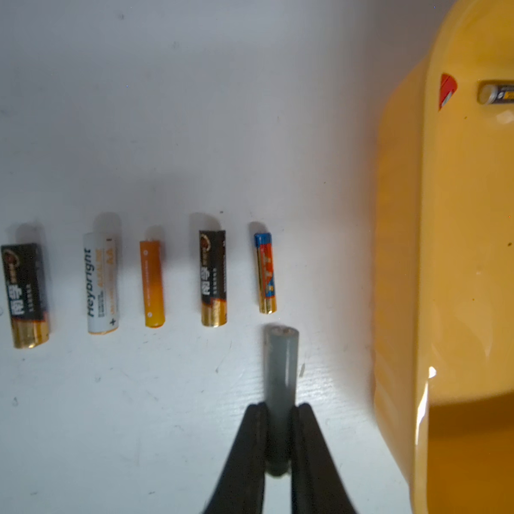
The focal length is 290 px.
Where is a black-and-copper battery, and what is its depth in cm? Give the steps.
Pixel: (20, 255)
Opposite edges: (20, 244), (32, 347)
Size in pixels = sqrt((32 - 20)**2 + (347 - 244)**2) = 104 px
Real size ~ 4.9 cm
Distance = focal length * real size / size in pixels = 290 * 4.9 / 104 = 13.7 cm
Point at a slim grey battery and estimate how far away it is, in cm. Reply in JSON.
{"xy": [280, 336], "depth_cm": 8.9}
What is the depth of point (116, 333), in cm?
16.0
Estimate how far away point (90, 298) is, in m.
0.144
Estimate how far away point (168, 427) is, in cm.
16.8
